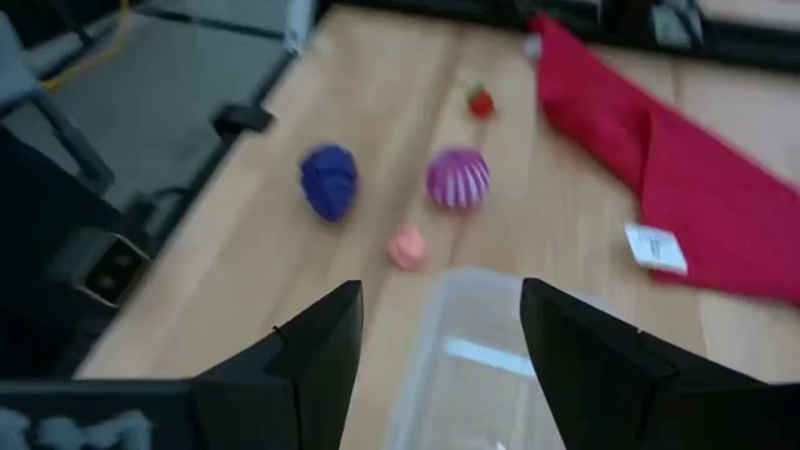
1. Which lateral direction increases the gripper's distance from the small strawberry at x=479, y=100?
Left
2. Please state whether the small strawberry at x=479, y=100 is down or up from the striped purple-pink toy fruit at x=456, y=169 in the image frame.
Up
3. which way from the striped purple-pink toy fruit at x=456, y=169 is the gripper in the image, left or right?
Left
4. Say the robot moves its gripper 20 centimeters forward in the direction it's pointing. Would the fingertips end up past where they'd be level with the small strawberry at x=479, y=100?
No
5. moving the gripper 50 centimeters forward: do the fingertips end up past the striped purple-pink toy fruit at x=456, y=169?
Yes
